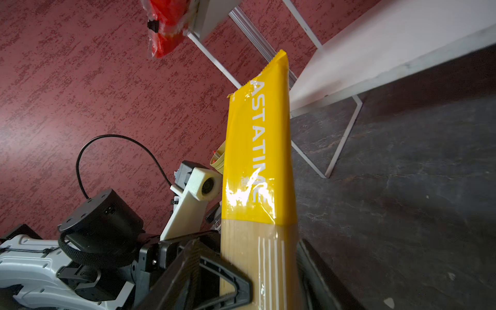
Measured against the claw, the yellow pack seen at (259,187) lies right.
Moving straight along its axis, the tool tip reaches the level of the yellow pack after 5.5cm.
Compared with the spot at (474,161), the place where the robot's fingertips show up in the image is lower.
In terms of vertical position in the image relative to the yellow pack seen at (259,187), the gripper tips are further down.
